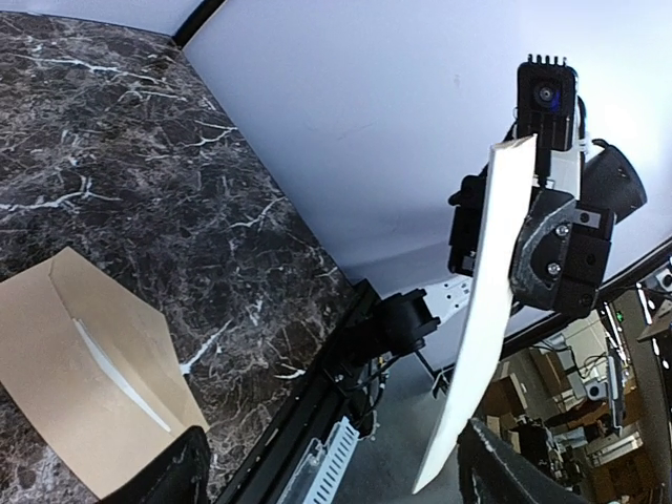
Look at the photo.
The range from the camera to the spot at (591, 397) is 629 mm.
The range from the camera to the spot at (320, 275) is 635 mm.
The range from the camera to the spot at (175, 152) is 493 mm.
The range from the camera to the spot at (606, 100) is 489 mm.
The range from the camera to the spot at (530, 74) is 163 mm.
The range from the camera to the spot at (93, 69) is 423 mm.
